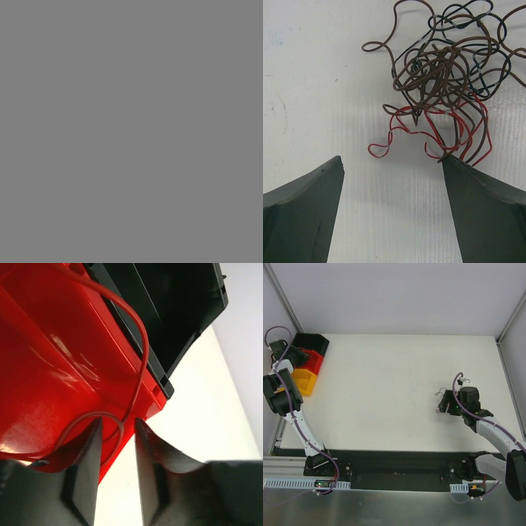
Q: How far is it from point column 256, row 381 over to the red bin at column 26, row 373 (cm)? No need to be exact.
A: 41
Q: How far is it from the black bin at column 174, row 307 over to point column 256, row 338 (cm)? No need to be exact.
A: 17
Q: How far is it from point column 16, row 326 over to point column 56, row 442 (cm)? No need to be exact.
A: 10
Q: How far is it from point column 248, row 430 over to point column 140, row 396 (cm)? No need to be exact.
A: 50
